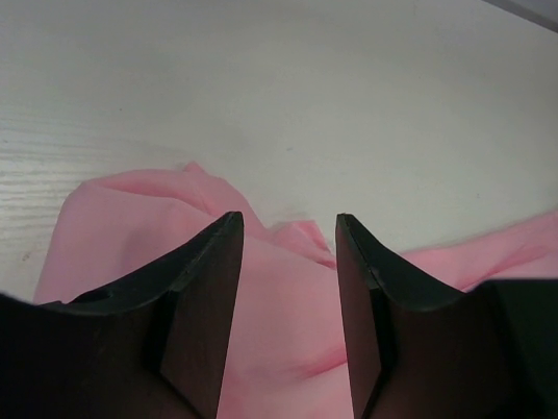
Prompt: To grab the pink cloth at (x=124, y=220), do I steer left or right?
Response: left

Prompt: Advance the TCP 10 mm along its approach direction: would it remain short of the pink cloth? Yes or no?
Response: yes

